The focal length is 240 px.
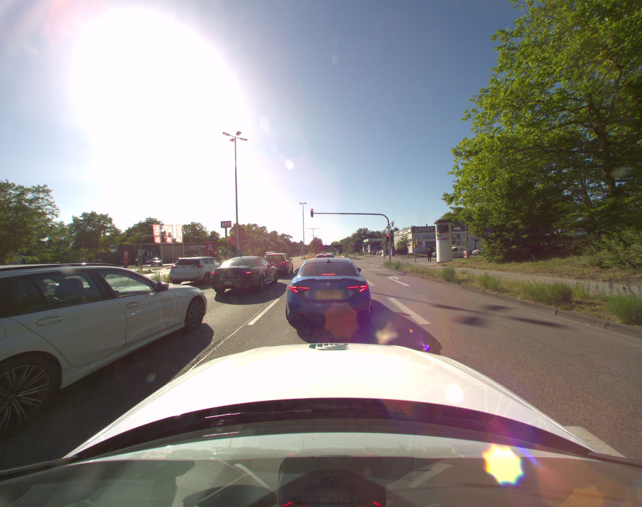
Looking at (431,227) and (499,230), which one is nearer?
(499,230)

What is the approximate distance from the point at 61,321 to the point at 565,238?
63.0ft

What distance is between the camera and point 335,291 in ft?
15.4

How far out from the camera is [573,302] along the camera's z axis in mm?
5955

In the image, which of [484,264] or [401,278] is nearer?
[401,278]

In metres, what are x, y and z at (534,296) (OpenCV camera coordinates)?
(5.66, 1.19, 6.51)

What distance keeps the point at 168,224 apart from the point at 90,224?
4517cm

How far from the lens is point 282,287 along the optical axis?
10752 millimetres

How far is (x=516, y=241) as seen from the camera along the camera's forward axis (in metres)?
14.2

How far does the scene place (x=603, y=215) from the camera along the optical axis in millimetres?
9663

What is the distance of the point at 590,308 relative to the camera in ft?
17.9

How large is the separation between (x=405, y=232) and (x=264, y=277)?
54335mm

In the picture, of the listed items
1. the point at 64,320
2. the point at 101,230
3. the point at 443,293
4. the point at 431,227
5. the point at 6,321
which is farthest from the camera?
the point at 101,230

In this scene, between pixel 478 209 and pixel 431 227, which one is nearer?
pixel 478 209

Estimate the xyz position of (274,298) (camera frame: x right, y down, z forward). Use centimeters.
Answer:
(-173, 156, 815)

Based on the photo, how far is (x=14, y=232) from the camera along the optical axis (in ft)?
64.6

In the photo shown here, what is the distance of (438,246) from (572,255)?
1147 centimetres

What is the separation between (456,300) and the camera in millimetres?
7549

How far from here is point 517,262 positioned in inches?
545

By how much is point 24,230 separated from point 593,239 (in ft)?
133

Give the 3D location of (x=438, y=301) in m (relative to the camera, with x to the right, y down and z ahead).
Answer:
(3.48, 1.51, 7.44)

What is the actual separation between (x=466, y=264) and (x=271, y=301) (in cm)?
1527

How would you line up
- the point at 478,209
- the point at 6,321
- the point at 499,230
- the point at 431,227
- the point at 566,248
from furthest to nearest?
the point at 431,227 > the point at 478,209 > the point at 499,230 > the point at 566,248 > the point at 6,321
